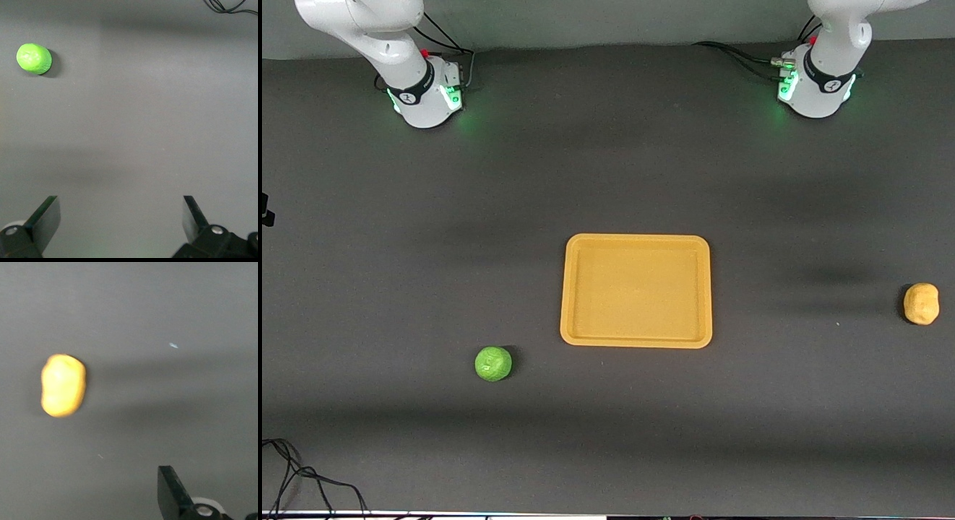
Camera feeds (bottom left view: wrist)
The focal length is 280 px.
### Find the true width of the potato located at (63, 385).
Around 68 mm across.

